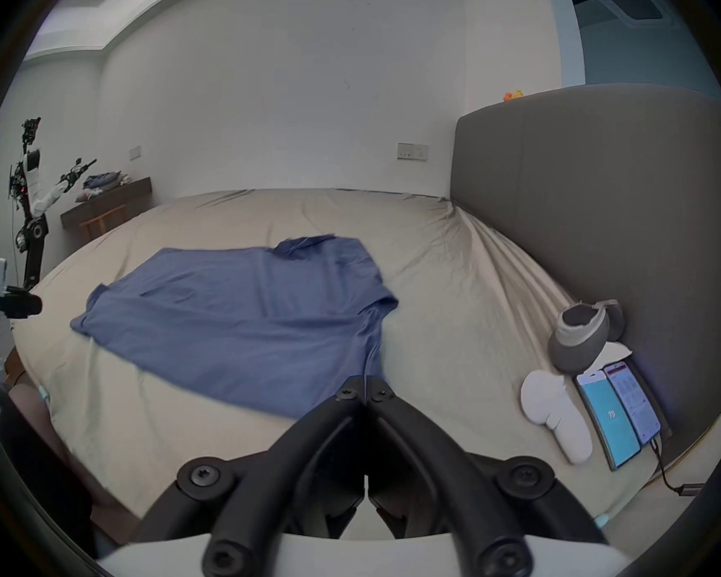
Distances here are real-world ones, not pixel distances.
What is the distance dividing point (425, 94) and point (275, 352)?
1.43 meters

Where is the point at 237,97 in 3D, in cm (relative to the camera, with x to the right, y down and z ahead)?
(-76.6, -115.9, 97.8)

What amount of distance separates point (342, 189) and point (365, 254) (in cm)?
92.7

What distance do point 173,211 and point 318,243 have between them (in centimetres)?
108.4

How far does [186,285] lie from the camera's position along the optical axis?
40.1 centimetres

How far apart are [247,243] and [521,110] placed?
2.958ft

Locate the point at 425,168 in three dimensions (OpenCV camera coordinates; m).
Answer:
(0.374, -0.696, 1.208)

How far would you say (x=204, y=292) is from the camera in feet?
1.26

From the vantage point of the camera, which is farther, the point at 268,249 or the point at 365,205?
the point at 365,205

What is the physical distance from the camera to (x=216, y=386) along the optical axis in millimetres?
231

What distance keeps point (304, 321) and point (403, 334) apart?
0.473ft

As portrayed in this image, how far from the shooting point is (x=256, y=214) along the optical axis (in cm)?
82.8

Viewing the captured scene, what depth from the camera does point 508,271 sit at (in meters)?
0.48

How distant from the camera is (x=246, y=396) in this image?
0.23 meters

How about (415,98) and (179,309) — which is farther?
(415,98)

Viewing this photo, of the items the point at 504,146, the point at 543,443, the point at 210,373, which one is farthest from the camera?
the point at 504,146

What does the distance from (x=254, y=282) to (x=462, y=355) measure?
1.236ft

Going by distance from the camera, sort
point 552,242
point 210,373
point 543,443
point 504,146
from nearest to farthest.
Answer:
point 543,443 → point 210,373 → point 552,242 → point 504,146

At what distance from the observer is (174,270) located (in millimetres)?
451

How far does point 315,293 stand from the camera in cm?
39.7

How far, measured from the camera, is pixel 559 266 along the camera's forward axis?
41.8cm

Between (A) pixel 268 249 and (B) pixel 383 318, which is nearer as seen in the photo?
(B) pixel 383 318

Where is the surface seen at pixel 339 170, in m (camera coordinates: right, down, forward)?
(-0.128, -0.688, 1.246)
